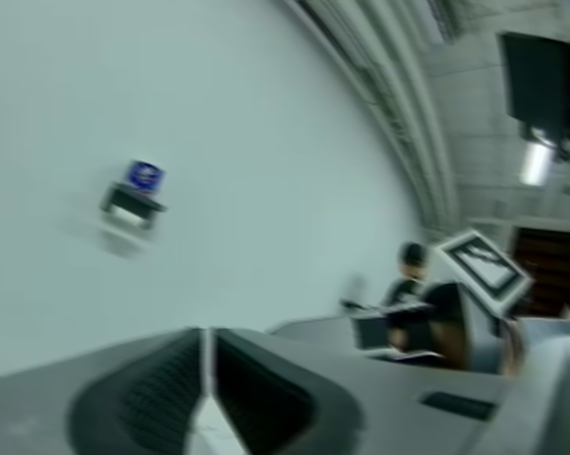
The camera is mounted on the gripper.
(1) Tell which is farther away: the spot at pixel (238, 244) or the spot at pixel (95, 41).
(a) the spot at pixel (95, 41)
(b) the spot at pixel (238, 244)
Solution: (b) the spot at pixel (238, 244)
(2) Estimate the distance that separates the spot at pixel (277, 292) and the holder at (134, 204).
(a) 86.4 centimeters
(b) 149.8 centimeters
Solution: (a) 86.4 centimeters
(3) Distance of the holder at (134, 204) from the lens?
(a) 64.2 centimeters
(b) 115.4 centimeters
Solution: (a) 64.2 centimeters
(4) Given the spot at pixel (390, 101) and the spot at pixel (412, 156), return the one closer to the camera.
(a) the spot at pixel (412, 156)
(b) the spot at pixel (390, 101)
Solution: (b) the spot at pixel (390, 101)
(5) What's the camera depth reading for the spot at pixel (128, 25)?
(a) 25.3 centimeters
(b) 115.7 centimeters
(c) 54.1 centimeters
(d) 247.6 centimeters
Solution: (c) 54.1 centimeters
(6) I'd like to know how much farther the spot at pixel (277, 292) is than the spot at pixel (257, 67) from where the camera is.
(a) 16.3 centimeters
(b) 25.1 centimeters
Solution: (b) 25.1 centimeters
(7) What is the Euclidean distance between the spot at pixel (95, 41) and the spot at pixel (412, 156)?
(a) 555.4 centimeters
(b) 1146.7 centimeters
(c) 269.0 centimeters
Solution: (c) 269.0 centimeters
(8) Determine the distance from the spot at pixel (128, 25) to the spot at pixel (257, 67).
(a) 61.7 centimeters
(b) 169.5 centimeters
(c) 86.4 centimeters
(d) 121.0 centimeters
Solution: (a) 61.7 centimeters
